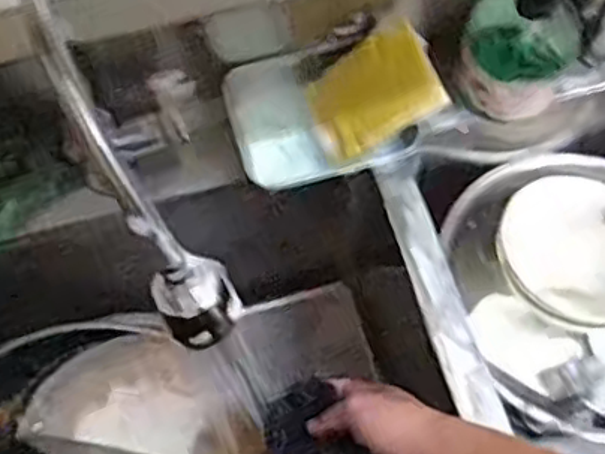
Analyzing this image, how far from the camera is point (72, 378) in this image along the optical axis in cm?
74.8

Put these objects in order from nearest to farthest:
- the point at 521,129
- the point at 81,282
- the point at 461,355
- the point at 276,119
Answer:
the point at 461,355, the point at 276,119, the point at 81,282, the point at 521,129

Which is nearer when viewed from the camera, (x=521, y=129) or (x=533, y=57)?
(x=533, y=57)

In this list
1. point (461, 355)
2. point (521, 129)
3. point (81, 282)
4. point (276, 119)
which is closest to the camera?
point (461, 355)

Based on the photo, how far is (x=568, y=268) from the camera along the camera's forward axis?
78.6cm

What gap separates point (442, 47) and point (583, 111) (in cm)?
23.1

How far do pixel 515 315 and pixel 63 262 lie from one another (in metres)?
0.41

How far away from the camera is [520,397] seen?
2.223ft

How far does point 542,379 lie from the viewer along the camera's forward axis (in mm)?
738

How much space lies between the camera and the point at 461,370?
59.5 centimetres

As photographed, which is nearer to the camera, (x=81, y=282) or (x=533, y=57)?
(x=533, y=57)

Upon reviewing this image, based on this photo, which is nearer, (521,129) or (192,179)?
(192,179)

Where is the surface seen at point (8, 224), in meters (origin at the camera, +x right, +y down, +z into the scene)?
(-0.217, -0.003, 0.641)

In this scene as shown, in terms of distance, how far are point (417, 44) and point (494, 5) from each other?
0.06m

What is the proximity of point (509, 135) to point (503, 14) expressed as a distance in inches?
10.70

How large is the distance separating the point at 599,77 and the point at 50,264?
495mm

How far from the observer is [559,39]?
617mm

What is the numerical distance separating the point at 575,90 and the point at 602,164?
9.0 centimetres

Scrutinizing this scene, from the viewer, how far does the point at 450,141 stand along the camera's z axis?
754 millimetres

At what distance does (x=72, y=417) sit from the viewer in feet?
2.45

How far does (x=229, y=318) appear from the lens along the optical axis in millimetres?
538

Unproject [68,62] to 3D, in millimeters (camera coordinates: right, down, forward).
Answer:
(-114, -81, 414)

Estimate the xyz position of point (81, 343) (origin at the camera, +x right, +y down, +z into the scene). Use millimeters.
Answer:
(-189, 99, 750)
